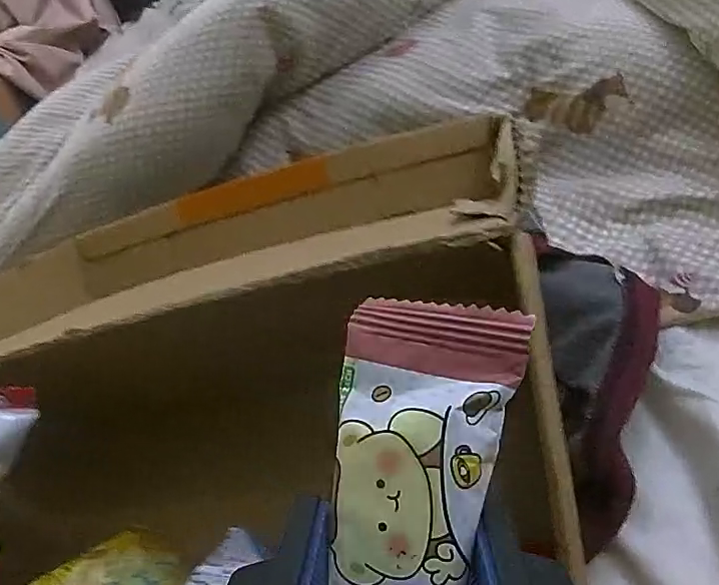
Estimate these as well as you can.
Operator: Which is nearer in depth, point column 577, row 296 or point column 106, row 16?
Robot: point column 577, row 296
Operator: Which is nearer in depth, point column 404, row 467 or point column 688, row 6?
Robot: point column 404, row 467
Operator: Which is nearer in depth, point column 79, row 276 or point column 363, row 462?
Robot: point column 363, row 462
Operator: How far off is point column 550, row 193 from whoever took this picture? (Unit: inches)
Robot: 15.1 inches
